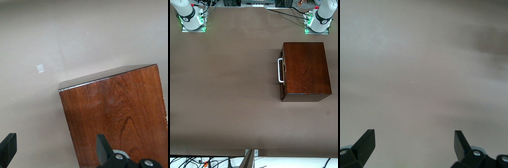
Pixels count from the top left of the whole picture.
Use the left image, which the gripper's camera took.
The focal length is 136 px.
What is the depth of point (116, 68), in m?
0.54
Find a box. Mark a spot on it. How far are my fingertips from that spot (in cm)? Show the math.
Where the fingertips would meet: at (56, 136), depth: about 16.4 cm
Box: at (120, 115), depth: about 34.5 cm
Forward = object depth - fingertip depth = 34.5 - 16.4 = 18.1 cm
Right of the fingertips: about 15.2 cm
Down from the fingertips: about 1.6 cm
Distance = sqrt(forward^2 + right^2 + down^2) = sqrt(18.1^2 + 15.2^2 + 1.6^2) = 23.7 cm
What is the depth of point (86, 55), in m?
0.53
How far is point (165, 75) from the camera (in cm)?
55.1
